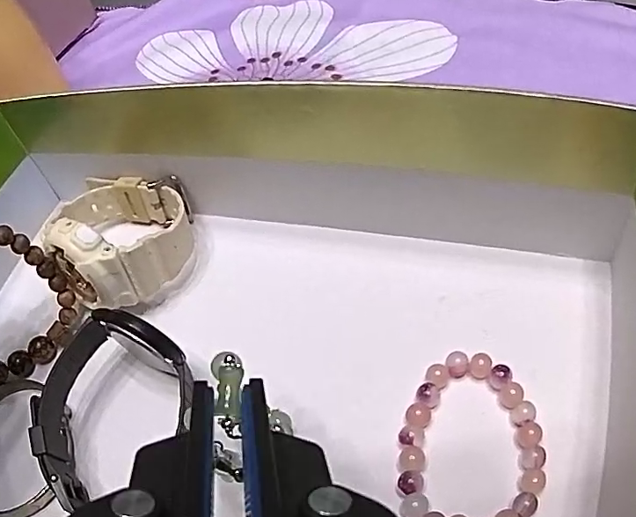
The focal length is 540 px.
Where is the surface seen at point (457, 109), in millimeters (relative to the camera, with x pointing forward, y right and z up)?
(160, 44, 46)

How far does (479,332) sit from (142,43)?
328mm

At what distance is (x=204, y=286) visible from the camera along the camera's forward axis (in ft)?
0.719

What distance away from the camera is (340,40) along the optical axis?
32.6 centimetres

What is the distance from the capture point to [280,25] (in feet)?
1.149

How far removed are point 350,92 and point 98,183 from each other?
0.455ft

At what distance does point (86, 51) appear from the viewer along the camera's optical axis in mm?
390

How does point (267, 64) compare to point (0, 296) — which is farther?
point (267, 64)

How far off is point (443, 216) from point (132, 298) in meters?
0.125

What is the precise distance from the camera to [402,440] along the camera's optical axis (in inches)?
6.52

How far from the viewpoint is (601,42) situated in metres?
0.286

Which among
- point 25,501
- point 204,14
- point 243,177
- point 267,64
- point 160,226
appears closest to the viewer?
point 25,501

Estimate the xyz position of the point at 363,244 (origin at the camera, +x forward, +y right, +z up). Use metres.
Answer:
(0.218, 0.018, 0.006)

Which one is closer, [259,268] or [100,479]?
[100,479]

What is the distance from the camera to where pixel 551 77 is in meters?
0.272

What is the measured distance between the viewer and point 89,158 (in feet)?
0.764

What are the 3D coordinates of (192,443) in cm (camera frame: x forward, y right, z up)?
(9.5, -2.3, -3.4)

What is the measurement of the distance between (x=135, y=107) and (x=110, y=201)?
0.059 m

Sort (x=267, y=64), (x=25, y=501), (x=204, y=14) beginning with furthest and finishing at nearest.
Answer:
1. (x=204, y=14)
2. (x=267, y=64)
3. (x=25, y=501)

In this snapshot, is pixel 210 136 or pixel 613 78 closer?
pixel 210 136

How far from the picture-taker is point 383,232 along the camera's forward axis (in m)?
0.218

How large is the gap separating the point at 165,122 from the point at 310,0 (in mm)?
220

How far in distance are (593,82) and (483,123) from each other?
0.156m
